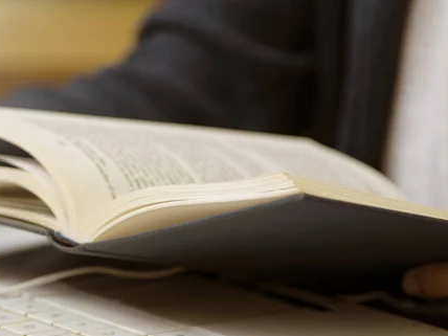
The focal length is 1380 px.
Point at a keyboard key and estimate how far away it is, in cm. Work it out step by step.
Location: (114, 316)
Endpoints: (40, 297), (183, 328)
Apparent span = sqrt((183 - 40)^2 + (328 - 297)^2) = 146 px
True span ≈ 6.4 cm
Depth = focal length * true span / apparent span = 1380 * 6.4 / 146 = 60.5 cm
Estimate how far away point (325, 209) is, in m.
0.513
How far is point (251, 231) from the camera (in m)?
0.542
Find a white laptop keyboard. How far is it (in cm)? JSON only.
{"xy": [56, 335], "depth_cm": 57.3}
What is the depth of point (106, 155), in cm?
66.1
